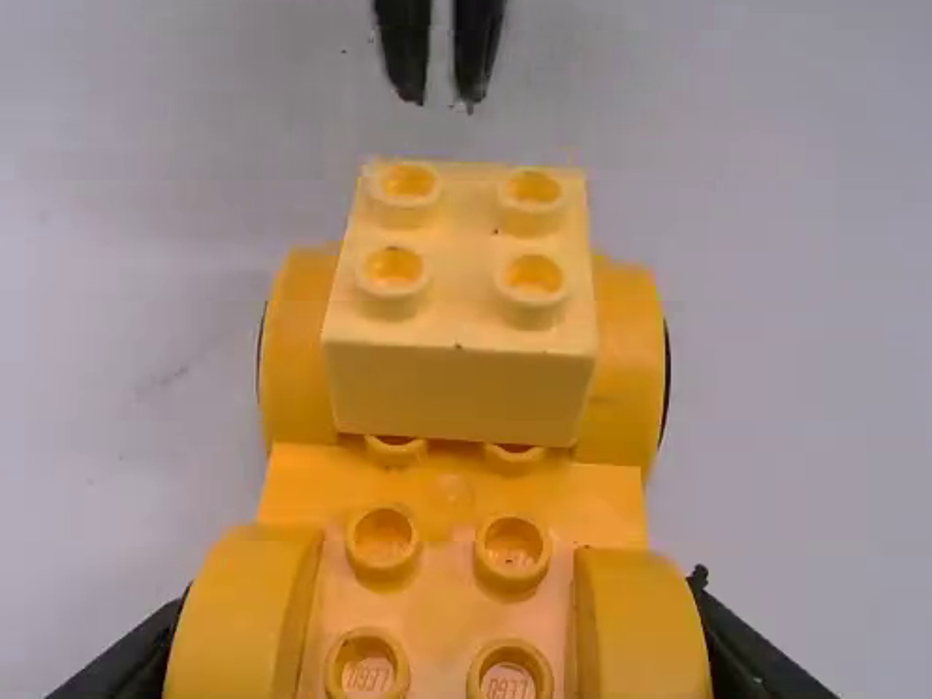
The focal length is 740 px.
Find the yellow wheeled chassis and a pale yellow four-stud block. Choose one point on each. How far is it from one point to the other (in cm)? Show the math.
Yellow wheeled chassis: at (247, 679), depth: about 7.3 cm
Pale yellow four-stud block: at (461, 395), depth: about 9.0 cm
Offset in the image plane: about 3.5 cm
Depth offset = 9.0 - 7.3 = 1.7 cm
Distance = sqrt(offset in the image plane^2 + depth offset^2) = sqrt(3.5^2 + 1.7^2) = 3.9 cm
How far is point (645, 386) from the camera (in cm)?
9.8
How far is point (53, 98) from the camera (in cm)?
18.5
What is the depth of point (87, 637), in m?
0.107
